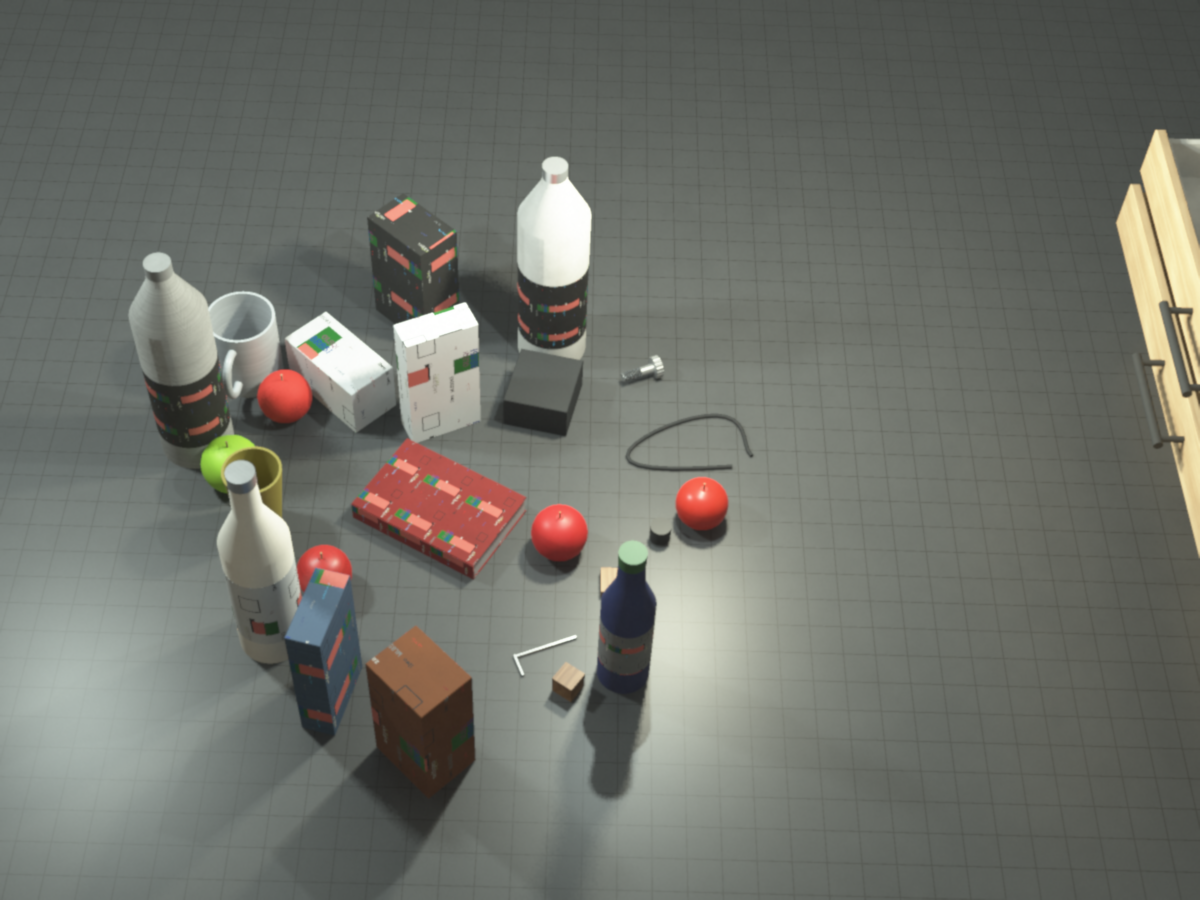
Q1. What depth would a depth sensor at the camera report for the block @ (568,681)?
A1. Around 1.92 m.

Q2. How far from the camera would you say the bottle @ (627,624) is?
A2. Approximately 1.83 m.

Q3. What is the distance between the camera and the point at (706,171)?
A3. Somewhere near 2.48 m.

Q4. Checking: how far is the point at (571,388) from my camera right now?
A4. Looks like 2.15 m.

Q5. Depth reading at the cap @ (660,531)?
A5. 2.05 m or so.

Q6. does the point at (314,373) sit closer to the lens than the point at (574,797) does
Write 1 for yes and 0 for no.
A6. 0

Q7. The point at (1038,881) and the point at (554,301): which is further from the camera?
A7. The point at (554,301), I'd say.

